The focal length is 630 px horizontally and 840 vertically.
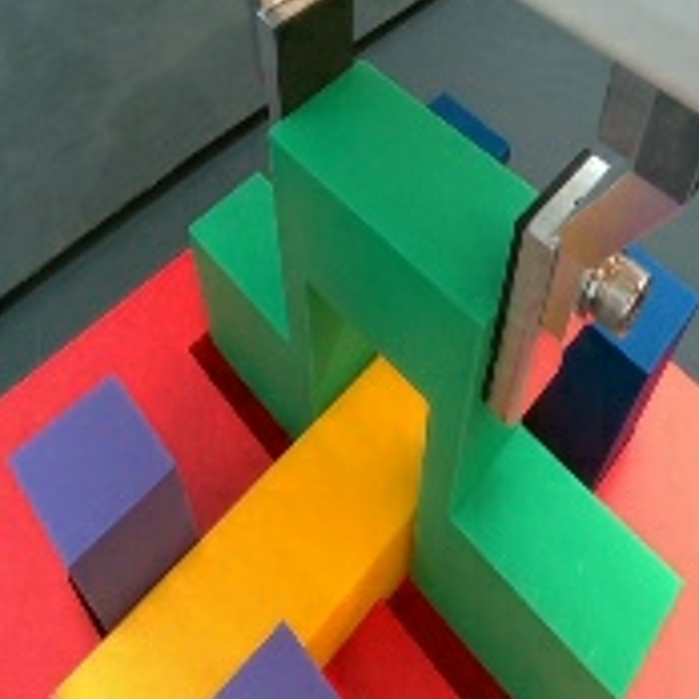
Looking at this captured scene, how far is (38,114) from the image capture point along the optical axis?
32.3 cm

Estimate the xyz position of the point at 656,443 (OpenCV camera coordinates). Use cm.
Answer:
(11.1, 2.6, 22.2)

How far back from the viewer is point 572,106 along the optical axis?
15.93 inches

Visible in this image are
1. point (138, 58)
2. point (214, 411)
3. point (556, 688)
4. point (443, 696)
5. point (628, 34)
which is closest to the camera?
point (628, 34)

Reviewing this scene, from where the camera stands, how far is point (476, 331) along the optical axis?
12.0cm

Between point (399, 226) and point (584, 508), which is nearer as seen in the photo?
point (399, 226)

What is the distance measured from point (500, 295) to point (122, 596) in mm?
113

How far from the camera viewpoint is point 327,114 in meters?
0.15

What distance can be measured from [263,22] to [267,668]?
10.4 centimetres

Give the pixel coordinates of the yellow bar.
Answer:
[267,624]

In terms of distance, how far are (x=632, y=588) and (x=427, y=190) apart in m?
0.09

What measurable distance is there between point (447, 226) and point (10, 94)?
0.27 meters

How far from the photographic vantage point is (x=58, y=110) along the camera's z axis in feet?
1.07

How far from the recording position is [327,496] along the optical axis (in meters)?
0.18

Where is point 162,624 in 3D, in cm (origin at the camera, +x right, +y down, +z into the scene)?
(-4.8, 5.4, 16.1)

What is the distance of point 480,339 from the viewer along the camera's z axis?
120 mm

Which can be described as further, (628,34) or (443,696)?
(443,696)

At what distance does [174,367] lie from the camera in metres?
0.24
